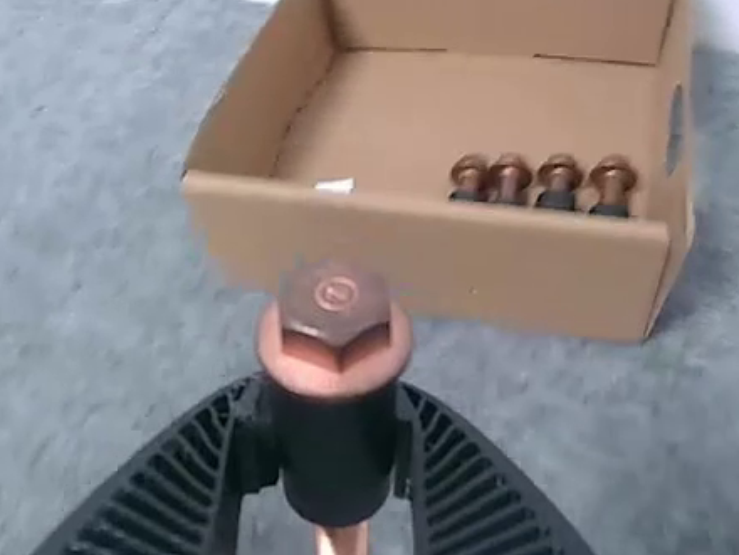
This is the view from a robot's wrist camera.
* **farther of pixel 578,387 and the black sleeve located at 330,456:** pixel 578,387
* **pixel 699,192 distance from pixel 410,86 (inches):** 6.4
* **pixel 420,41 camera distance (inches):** 17.0
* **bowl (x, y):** Bowl not found
